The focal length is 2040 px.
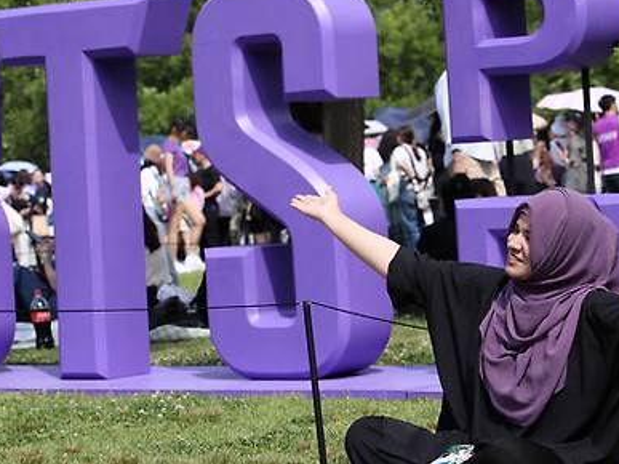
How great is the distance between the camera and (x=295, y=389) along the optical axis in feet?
40.6

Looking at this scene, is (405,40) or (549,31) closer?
(549,31)

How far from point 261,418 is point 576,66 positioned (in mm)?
3021

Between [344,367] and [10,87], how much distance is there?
90.5 ft

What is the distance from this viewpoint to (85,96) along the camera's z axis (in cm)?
1320

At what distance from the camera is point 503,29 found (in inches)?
494

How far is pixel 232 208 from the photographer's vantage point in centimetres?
2349

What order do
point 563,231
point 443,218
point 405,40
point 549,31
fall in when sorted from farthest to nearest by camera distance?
point 405,40, point 443,218, point 549,31, point 563,231

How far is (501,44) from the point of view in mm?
12277

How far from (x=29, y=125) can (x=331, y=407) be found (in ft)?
90.4

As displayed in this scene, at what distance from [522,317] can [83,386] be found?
6.14m

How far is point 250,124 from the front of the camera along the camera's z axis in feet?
42.3

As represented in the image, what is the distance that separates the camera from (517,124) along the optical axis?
1251 cm

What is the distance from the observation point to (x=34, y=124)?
38.5 meters

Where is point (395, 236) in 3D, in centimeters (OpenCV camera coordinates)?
(94, 4, 2221)

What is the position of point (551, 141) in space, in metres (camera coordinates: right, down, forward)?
(2.85, -1.06, 23.98)

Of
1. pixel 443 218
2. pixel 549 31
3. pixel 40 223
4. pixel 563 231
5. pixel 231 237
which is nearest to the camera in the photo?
pixel 563 231

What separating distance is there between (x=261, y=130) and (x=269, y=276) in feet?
3.03

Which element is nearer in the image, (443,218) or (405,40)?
(443,218)

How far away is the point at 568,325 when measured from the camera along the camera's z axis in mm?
7249

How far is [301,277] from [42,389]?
1.88m

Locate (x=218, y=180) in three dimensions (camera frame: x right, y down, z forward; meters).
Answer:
(-1.08, -0.61, 24.14)
